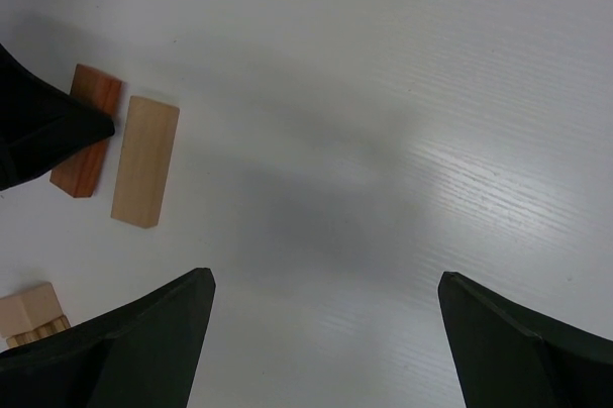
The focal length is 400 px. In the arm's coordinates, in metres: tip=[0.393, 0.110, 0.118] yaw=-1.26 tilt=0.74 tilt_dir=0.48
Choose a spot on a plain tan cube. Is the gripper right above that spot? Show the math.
Plain tan cube: at (30, 309)
Spot straight below the gripper: (353, 231)
Offset right in the picture ≈ -0.243 m
Offset up in the picture ≈ -0.061 m
Picture right, in the arm's axes = (cos(yaw), sin(yaw)) = (cos(-1.26), sin(-1.26)) = (0.306, -0.952)
Picture up, in the arm's axes = (-sin(yaw), cos(yaw)) = (0.952, 0.306)
Move = offset right × picture right + offset up × picture up = -0.243 × (0.306, -0.952) + (-0.061) × (0.952, 0.306) = (-0.132, 0.213) m
Goal = tip + move = (0.393, 0.110) + (-0.132, 0.213) = (0.261, 0.323) m
Distance to move = √((-0.132)² + 0.213²) = 0.251 m
Lined up (within 0.02 m)? 0.251 ≥ 0.02, so no
